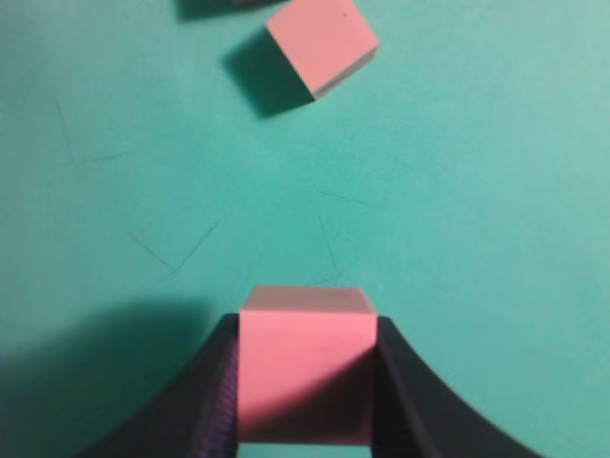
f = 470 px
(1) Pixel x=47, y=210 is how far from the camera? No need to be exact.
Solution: 0.22 meters
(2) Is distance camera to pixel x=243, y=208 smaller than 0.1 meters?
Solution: Nope
